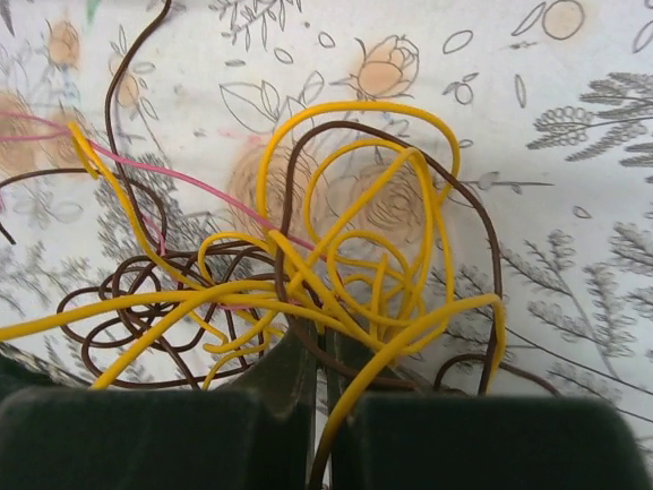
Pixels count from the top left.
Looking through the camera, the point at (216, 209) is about 0.166 meters away.
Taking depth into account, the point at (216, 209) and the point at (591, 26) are 0.127 meters apart.
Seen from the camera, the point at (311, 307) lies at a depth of 0.135 meters.
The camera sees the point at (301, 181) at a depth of 0.149 meters.
